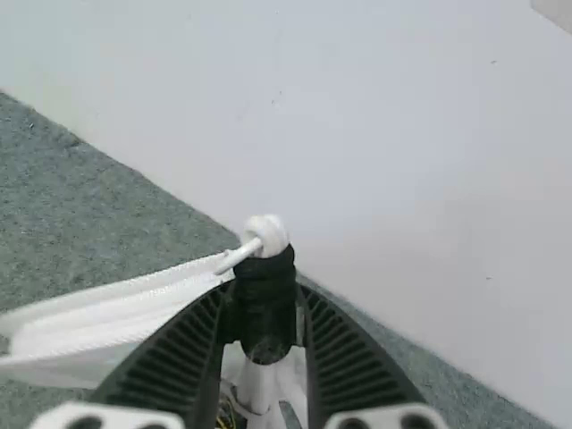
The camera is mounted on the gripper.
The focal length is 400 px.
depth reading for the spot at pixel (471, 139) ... 34 centimeters
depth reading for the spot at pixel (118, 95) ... 49 centimeters
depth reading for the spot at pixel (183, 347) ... 9 centimeters
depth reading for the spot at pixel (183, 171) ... 51 centimeters
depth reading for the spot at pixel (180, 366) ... 9 centimeters
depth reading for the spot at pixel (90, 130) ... 54 centimeters
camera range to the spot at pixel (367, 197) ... 42 centimeters
